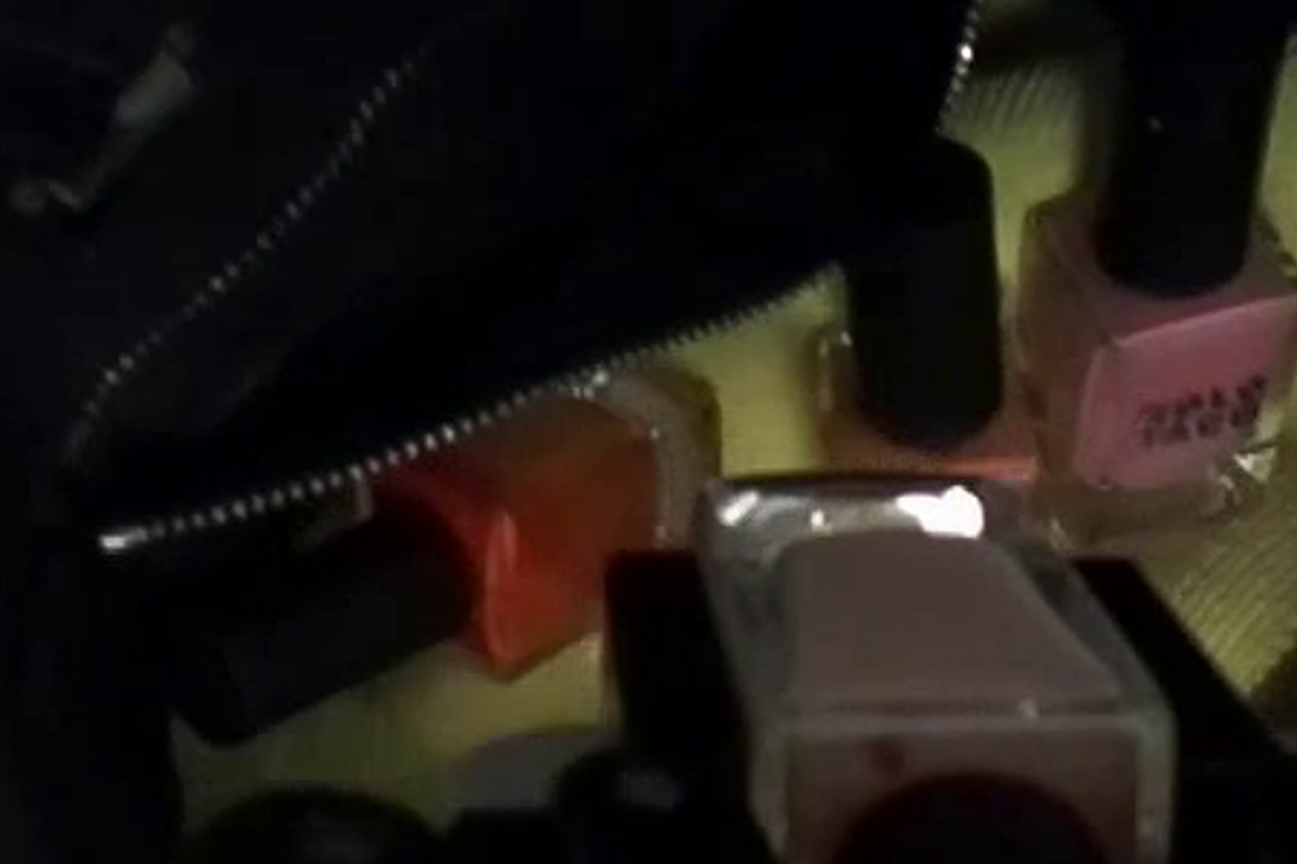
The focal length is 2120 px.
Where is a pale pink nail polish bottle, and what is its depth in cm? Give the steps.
Location: (1162, 304)
Edge pixels: (1135, 31), (1186, 528)
Apparent span = √((1186 - 1135)² + (528 - 31)²) = 500 px
Physical span ≈ 6.6 cm
Distance from the camera = focal length × physical span / apparent span = 2120 × 6.6 / 500 = 28.0 cm
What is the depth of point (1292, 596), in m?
0.281
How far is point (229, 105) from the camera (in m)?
0.202
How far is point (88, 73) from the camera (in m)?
0.185
